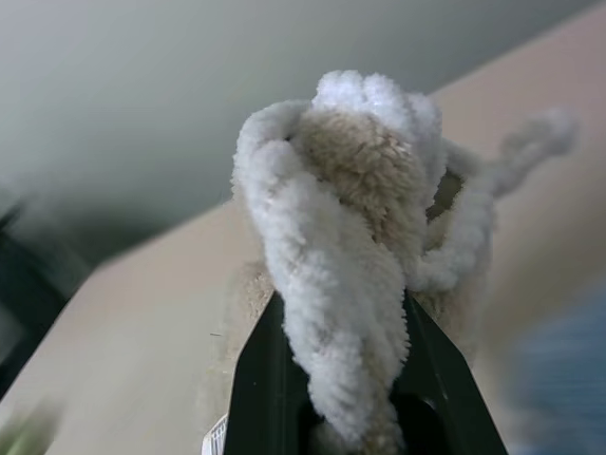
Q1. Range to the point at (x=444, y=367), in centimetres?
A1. Its depth is about 6.4 centimetres.

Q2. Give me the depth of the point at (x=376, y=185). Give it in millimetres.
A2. 80 millimetres from the camera.

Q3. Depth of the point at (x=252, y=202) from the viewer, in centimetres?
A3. It's roughly 7.1 centimetres from the lens.

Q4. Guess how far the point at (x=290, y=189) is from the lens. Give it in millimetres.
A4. 67 millimetres or so.

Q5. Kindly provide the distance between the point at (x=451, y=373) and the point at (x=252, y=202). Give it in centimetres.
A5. Best guess: 4.2 centimetres.

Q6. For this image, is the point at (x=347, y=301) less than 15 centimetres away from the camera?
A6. Yes

